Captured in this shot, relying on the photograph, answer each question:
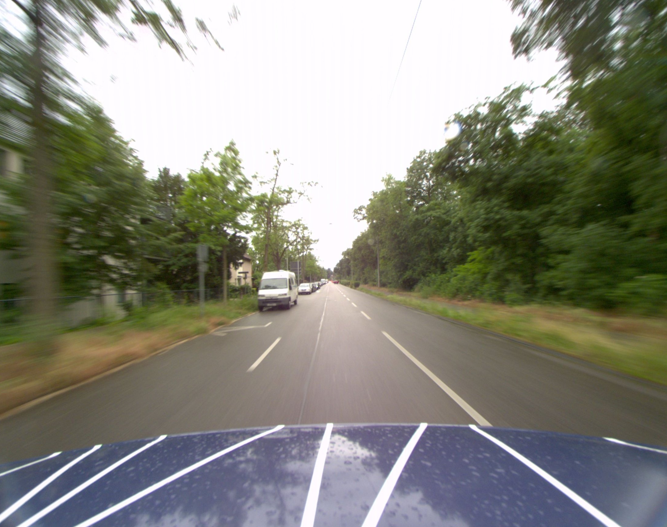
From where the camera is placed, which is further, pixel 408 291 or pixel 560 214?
pixel 408 291

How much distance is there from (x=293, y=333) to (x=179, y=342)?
344cm

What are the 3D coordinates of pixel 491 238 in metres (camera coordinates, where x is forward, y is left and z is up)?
(18.14, -10.16, 1.57)

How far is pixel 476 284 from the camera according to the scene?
20213mm

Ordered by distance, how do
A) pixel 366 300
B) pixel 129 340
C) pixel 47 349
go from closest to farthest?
1. pixel 47 349
2. pixel 129 340
3. pixel 366 300

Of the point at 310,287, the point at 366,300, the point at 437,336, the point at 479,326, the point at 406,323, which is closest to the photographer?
the point at 437,336

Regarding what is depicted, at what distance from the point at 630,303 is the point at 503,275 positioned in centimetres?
895

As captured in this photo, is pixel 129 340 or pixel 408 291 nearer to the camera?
pixel 129 340

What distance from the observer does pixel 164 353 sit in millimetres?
7003

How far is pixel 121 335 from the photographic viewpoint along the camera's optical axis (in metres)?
7.51

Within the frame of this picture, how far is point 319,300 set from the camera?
25.0 meters

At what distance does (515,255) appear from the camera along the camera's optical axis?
18.2 m

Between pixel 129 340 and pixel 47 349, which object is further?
pixel 129 340

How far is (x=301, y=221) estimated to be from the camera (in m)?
30.5

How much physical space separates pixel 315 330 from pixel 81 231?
10.0m

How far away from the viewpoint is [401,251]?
37.6 m

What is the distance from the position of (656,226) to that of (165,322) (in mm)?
18251

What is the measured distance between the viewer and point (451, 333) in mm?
8998

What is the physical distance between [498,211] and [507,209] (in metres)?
1.78

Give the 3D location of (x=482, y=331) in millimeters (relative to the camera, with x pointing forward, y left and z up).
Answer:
(9045, -4903, -2245)

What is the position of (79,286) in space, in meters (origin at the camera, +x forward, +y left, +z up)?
(10.37, 9.58, -0.91)

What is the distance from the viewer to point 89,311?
1473 cm

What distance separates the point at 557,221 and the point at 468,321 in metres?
10.9
